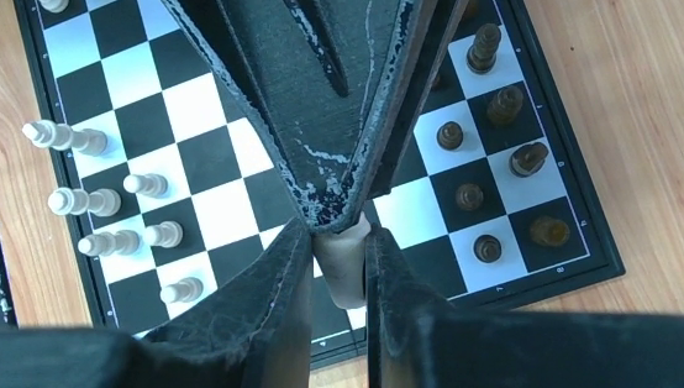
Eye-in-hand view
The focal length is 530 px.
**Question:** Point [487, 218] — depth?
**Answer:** approx. 304 mm

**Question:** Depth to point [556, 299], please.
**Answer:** approx. 314 mm

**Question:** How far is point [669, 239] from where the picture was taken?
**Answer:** approx. 305 mm

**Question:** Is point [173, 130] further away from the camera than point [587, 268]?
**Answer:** yep

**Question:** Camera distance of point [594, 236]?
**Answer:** approx. 293 mm

